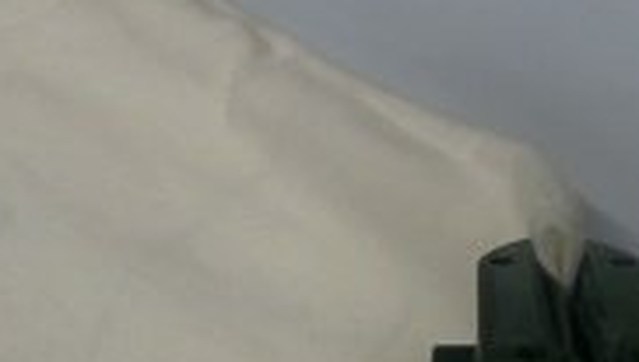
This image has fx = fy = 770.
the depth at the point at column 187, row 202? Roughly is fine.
It's about 0.16 m away.

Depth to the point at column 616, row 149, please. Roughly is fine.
The depth is 0.14 m.

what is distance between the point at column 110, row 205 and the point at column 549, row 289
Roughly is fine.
roughly 0.10 m

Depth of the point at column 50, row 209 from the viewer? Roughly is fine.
Depth: 0.17 m.

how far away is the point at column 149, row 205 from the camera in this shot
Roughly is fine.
Somewhere near 0.16 m.

